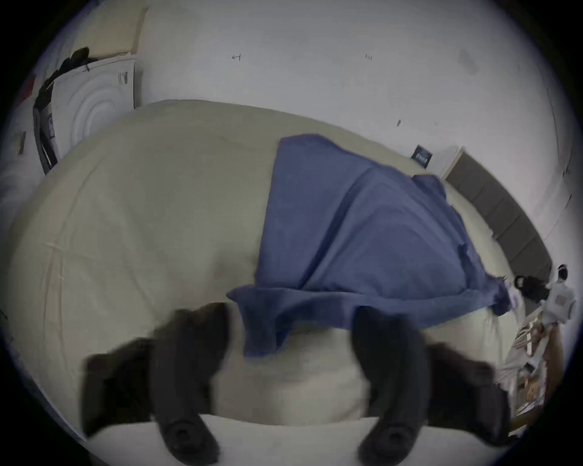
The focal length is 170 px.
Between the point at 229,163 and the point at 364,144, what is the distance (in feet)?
2.110

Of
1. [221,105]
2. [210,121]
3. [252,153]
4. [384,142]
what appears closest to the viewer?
[252,153]

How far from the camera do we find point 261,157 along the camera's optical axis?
289 mm

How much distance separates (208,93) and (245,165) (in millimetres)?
850

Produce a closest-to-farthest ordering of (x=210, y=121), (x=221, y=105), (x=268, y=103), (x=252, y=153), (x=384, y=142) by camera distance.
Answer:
(x=252, y=153), (x=210, y=121), (x=221, y=105), (x=268, y=103), (x=384, y=142)

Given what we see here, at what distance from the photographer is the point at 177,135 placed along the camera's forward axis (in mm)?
297

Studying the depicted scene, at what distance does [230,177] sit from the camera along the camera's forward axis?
0.232 m

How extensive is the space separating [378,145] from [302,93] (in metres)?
0.491

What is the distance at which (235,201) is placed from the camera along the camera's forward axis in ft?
0.675

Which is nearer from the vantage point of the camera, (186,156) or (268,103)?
(186,156)

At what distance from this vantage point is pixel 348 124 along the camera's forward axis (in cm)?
81.7

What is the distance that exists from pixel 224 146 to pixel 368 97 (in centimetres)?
88.9

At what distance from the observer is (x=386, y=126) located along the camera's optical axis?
80.3cm

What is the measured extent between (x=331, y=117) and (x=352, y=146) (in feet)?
1.332

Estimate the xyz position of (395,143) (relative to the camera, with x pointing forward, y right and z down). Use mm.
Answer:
(875, 663, -578)

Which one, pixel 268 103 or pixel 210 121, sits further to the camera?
pixel 268 103

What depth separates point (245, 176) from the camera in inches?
9.46

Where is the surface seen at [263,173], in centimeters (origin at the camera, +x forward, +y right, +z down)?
(25.5, -4.5, -9.3)

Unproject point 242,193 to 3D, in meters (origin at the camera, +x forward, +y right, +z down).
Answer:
(0.216, -0.066, -0.053)

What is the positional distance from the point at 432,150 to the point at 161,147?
4.819 feet

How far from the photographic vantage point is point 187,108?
50.0 centimetres

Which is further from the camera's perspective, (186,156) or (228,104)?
(228,104)
